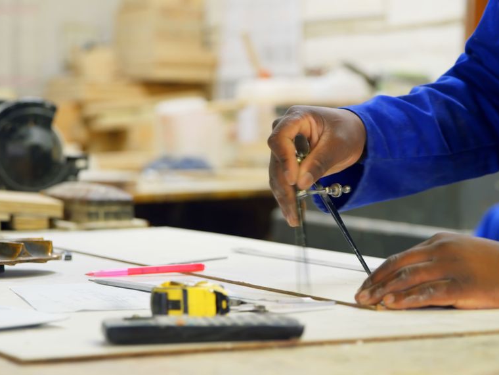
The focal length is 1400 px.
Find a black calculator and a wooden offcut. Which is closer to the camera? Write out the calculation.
Black calculator: at (201, 328), depth ≈ 109.7 cm
Wooden offcut: at (19, 203), depth ≈ 196.7 cm
Comparison: 109.7 < 196.7
Closer: black calculator
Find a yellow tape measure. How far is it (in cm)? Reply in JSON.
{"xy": [190, 300], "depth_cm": 117.5}
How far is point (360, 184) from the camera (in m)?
1.584
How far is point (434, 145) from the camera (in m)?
1.601
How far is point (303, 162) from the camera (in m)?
1.431
